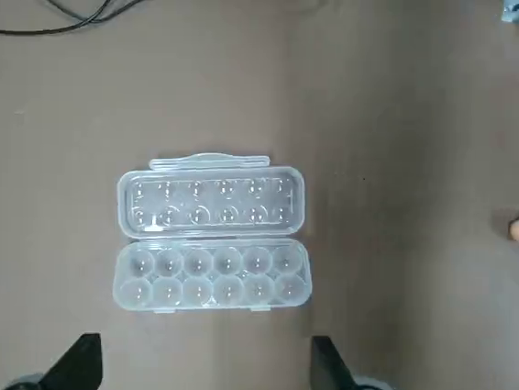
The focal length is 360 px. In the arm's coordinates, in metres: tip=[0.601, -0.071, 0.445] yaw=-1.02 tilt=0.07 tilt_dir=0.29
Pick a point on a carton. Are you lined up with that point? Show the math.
Carton: at (212, 236)
Spot straight below the gripper: (222, 240)
Error right in the image: about -0.016 m
Error up in the image: about 0.006 m
Image right, in the arm's axes = (cos(yaw), sin(yaw)) = (cos(-1.02), sin(-1.02)) = (0.523, -0.852)
Image up, in the arm's axes = (-sin(yaw), cos(yaw)) = (0.852, 0.523)
Move = error right * image right + error up * image up = -0.016 * (0.523, -0.852) + 0.006 * (0.852, 0.523) = (-0.003, 0.017) m
Target = tip + move = (0.601, -0.071) + (-0.003, 0.017) = (0.598, -0.054) m
Distance to move = sqrt((-0.003)^2 + 0.017^2) = 0.017 m
Lined up (within 0.02 m)? 0.017 < 0.02, so yes
